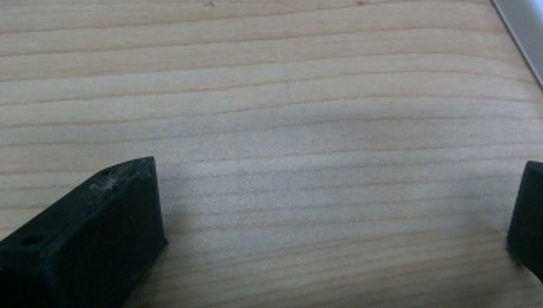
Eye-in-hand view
Looking through the camera, pixel x=537, y=273 is about 7.8 cm away.
Measured from the camera, the closer of pixel x=413, y=250 and pixel x=79, y=292 is pixel x=79, y=292.
A straight line from pixel x=377, y=136 to pixel x=413, y=250 would be 3.4 cm long.
